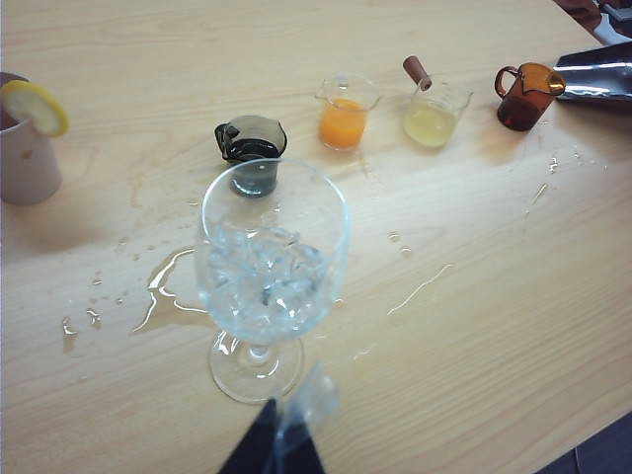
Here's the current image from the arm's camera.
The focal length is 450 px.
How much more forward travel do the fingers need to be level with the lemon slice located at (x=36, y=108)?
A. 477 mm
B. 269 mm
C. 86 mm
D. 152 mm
B. 269 mm
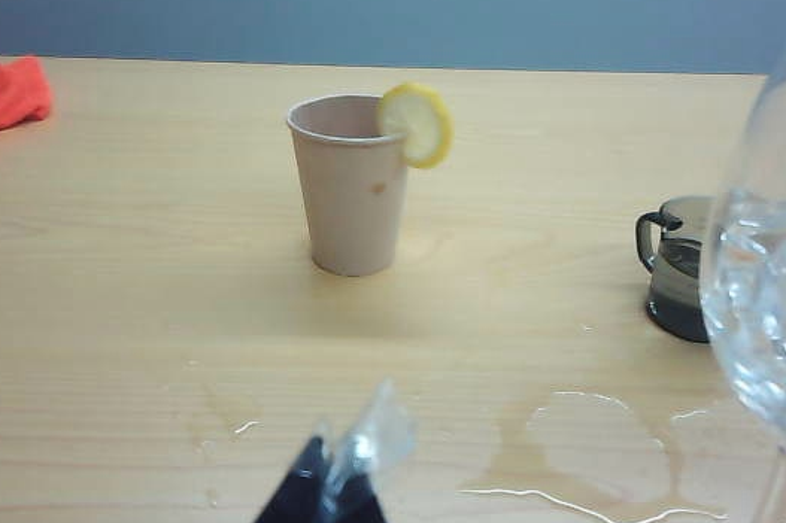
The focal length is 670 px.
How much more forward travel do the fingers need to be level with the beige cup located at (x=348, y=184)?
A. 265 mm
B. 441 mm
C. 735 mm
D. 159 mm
A. 265 mm
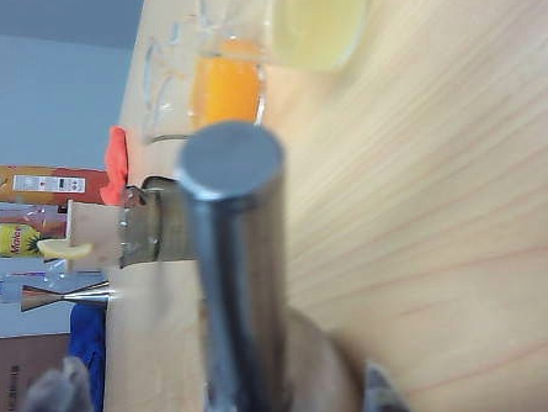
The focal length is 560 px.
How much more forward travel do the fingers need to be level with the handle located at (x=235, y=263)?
15 mm.
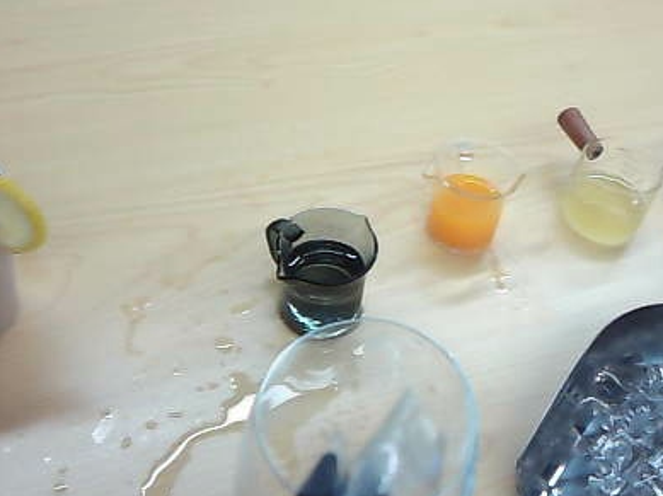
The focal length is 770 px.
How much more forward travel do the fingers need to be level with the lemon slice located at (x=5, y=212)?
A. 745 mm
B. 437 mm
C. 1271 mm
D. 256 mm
D. 256 mm
